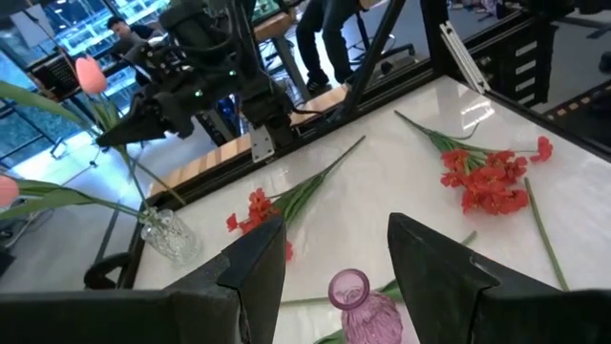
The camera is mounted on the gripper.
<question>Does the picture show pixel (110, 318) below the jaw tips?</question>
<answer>yes</answer>
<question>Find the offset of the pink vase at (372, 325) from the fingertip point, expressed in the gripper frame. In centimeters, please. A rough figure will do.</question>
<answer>right by 5 cm, down by 17 cm, forward by 12 cm</answer>
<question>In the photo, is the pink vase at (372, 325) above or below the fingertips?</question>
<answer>below</answer>
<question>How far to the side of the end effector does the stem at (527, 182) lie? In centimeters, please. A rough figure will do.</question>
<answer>right by 27 cm</answer>
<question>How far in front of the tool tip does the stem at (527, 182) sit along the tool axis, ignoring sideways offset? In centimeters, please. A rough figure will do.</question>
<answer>27 cm</answer>
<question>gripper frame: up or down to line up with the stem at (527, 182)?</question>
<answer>down</answer>
